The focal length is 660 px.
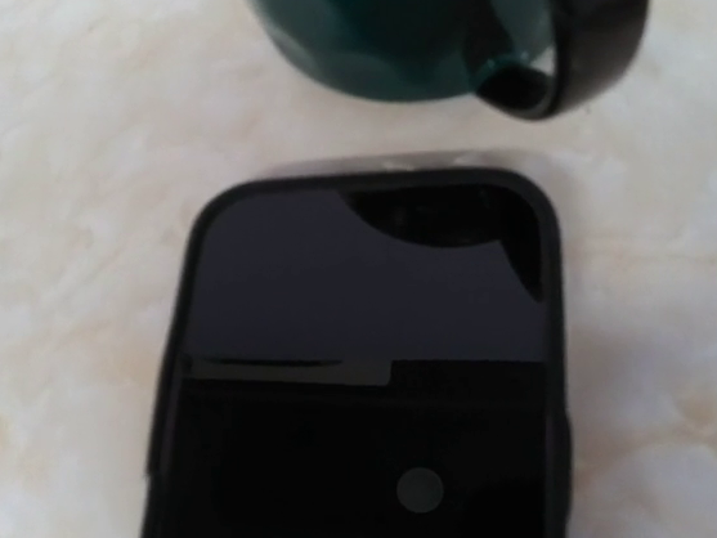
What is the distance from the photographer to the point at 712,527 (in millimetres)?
103

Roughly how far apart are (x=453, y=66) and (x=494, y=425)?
7.0cm

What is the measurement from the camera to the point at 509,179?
0.124m

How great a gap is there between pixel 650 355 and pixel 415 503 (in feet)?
0.170

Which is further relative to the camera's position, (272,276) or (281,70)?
(281,70)

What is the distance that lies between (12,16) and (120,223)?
0.108 metres

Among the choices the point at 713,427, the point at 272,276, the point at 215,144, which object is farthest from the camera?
the point at 215,144

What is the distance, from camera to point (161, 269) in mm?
147

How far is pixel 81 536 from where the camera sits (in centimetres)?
12.6

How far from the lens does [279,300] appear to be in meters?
0.127

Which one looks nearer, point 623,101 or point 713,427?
point 713,427

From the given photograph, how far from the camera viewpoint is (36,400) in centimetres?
14.1

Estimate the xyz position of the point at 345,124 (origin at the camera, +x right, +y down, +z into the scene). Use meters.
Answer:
(-0.003, -0.034, 0.151)

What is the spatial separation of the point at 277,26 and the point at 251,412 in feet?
0.253

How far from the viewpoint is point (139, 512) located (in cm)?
12.6

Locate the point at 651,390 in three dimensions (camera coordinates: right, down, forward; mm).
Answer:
(54, 22, 114)

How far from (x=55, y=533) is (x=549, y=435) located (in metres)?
0.104

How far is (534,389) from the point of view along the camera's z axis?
11.0cm

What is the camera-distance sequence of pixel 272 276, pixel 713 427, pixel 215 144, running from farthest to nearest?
pixel 215 144
pixel 272 276
pixel 713 427

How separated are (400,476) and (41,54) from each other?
168 millimetres

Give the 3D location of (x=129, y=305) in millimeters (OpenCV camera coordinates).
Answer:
(-52, 8, 145)

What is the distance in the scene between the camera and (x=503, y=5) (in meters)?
0.114

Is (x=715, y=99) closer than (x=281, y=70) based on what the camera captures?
Yes
